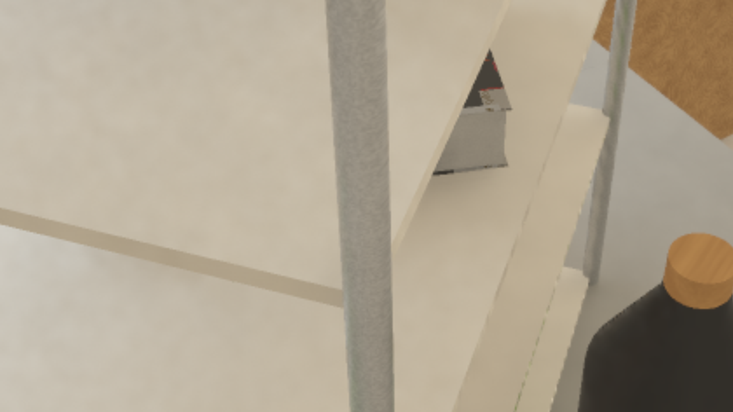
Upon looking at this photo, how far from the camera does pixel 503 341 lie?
725 millimetres

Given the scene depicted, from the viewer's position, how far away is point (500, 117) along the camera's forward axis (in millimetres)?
579

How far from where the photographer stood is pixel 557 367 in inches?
35.72

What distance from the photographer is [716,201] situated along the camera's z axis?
103.4 cm

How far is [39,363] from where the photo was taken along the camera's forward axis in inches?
20.58
